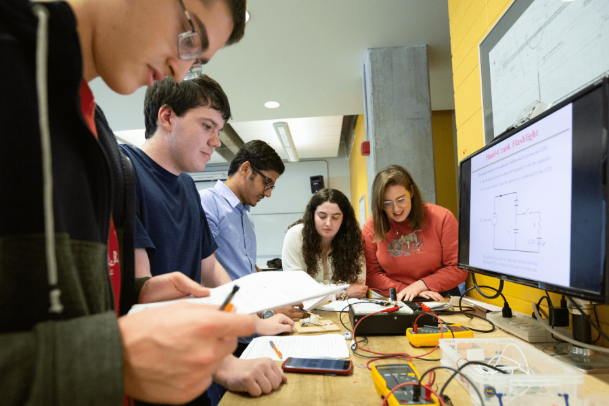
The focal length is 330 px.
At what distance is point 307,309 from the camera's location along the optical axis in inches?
59.9

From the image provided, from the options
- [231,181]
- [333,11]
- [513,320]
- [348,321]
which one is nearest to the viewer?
[513,320]

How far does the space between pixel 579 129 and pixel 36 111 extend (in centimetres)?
94

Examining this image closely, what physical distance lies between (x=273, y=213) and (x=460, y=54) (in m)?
6.76

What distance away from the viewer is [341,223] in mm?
2529

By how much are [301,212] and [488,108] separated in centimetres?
679

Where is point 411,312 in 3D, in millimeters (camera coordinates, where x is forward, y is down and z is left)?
(1110, 366, -355)

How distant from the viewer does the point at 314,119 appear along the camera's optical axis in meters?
5.59

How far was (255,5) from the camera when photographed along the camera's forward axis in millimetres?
2566

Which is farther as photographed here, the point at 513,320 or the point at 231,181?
the point at 231,181

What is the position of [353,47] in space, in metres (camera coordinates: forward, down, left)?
(3.23, -1.50, -0.47)

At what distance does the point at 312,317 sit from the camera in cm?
129

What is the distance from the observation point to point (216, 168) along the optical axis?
833 cm

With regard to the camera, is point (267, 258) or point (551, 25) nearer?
point (551, 25)

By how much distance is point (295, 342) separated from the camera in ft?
3.35

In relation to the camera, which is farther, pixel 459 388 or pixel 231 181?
pixel 231 181

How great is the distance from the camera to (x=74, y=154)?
18.4 inches

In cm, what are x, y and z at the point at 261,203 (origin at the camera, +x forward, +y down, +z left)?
(823, 1, 106)

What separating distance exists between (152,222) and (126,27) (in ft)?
2.20

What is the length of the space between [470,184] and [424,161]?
196 centimetres

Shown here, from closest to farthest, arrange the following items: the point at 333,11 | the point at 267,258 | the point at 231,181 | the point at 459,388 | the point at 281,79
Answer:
the point at 459,388
the point at 231,181
the point at 333,11
the point at 281,79
the point at 267,258

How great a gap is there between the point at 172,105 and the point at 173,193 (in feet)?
1.06

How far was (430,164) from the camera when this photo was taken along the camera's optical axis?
3.08 meters
